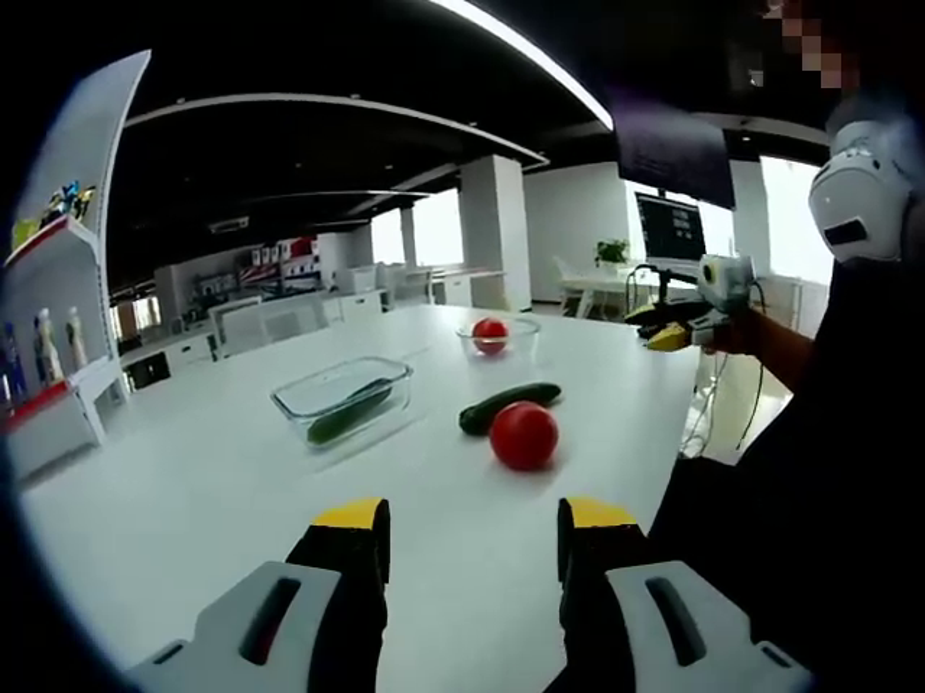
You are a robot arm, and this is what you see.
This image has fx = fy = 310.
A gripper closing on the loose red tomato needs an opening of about 0.070 m.
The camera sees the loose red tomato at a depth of 0.282 m.
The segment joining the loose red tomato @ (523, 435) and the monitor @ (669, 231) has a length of 0.945 m.
